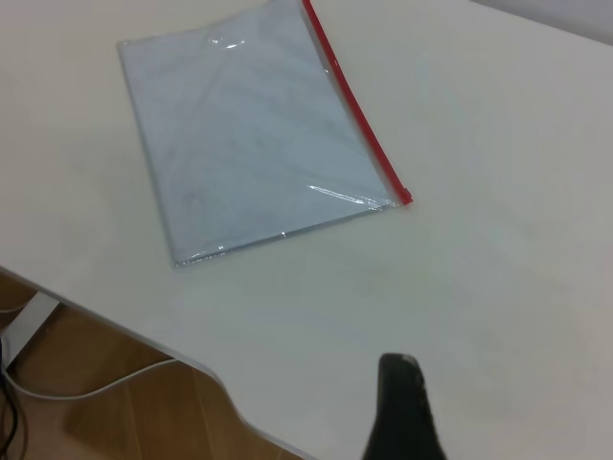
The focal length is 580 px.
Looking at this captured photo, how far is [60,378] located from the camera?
1291 mm

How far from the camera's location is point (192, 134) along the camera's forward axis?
2.000 ft

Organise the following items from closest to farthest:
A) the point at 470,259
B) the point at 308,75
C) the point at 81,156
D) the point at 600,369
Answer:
1. the point at 600,369
2. the point at 470,259
3. the point at 81,156
4. the point at 308,75

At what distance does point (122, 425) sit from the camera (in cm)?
124.0

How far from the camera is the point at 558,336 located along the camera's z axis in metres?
0.499

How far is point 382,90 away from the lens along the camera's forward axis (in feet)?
2.135

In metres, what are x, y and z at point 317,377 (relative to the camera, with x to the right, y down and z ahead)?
(0.013, 0.116, 0.475)

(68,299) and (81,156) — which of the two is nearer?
(68,299)

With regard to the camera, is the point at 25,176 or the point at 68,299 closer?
the point at 68,299

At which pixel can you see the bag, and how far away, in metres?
(254, 134), 0.611 metres

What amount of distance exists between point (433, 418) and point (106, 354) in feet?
3.356

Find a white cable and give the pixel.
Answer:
[79, 397]

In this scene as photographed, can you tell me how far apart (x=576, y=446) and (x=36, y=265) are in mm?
473

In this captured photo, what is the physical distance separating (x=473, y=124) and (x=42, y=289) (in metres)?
0.459

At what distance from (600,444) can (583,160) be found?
288 mm

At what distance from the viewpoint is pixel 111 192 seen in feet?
1.869

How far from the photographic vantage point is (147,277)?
1.708ft

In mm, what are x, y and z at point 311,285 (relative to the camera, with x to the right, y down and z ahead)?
(9, 45, 519)

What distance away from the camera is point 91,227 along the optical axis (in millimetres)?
548
